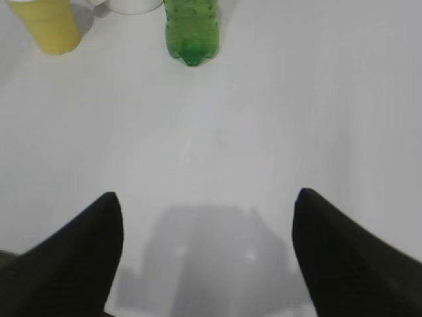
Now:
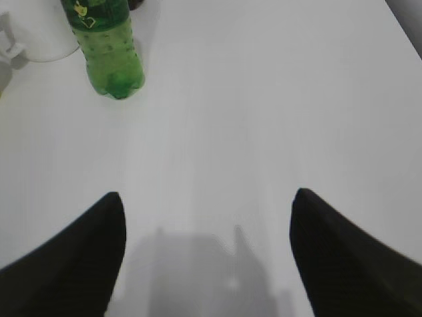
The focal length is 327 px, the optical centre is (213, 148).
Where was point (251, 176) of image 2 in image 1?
[310, 176]
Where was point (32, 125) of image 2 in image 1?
[104, 76]
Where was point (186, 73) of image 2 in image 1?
[263, 51]
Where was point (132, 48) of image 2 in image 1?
[214, 16]
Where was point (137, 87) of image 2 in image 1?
[211, 57]
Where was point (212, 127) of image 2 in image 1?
[279, 114]
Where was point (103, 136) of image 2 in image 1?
[168, 101]
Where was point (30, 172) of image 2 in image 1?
[95, 123]
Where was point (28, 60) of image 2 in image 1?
[110, 10]
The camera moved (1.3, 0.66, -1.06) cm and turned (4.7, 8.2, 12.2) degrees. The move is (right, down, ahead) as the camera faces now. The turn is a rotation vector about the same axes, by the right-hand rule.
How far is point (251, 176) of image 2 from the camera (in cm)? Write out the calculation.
In image 1: (310, 176)
Lens distortion: small
With the camera's turn undone = (310, 176) rotated by (-4.7, -8.2, -12.2) degrees = (268, 186)
Disparity in x = 268 - 251 = 17 px
Pixels from centre = 268 - 213 = 55 px
Depth = (focal length · move right - pixels from centre · move ahead) / disparity = (327 · 1.3 - 55 · (-1.06)) / 17 = (425.1 - (-58.3)) / 17 = 483.4 / 17 = 28.4 cm
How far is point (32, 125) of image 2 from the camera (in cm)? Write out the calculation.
In image 1: (104, 76)
Lens distortion: small
With the camera's turn undone = (104, 76) rotated by (-4.7, -8.2, -12.2) degrees = (40, 131)
Disparity in x = 40 - 32 = 8 px, too small to triangulate
Estimated depth ≈ 32.4 cm
